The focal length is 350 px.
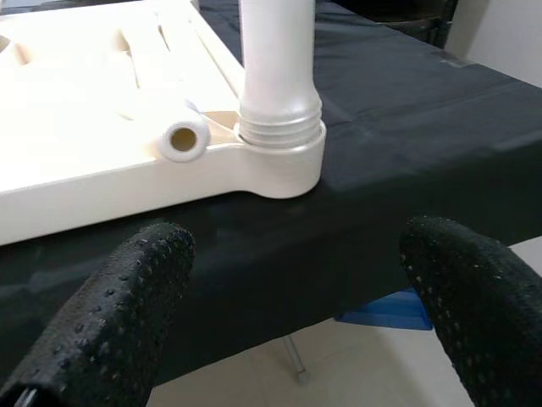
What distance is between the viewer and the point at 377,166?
238 mm

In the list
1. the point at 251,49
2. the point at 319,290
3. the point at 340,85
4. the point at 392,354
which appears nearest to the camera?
the point at 251,49

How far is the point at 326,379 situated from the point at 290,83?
31.20 inches

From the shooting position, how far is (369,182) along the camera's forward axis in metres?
0.227

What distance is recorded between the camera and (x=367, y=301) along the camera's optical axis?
0.851 feet

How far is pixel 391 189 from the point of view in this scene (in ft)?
0.733

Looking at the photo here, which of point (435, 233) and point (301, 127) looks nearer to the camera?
point (435, 233)

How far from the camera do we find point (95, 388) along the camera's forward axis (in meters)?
0.052

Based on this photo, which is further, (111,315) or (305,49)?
(305,49)

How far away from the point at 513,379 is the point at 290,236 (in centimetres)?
15.5

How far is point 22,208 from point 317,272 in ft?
0.609

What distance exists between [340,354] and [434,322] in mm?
844

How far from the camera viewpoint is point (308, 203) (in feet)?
0.721

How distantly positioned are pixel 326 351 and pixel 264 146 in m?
0.767

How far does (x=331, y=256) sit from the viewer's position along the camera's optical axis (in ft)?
0.740

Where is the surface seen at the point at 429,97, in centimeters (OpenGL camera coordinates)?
(15.1, 9.7, -32.0)

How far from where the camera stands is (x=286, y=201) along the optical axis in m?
0.224

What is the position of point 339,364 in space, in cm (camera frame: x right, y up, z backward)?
(16.7, -40.1, -82.1)

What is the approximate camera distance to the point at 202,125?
0.644ft

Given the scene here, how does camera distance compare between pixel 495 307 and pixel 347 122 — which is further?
pixel 347 122

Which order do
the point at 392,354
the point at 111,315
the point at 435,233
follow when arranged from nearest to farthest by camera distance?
the point at 111,315 < the point at 435,233 < the point at 392,354

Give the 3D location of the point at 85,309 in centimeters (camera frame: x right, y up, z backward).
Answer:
(-3.2, -1.9, -5.9)

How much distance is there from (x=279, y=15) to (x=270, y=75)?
0.030m
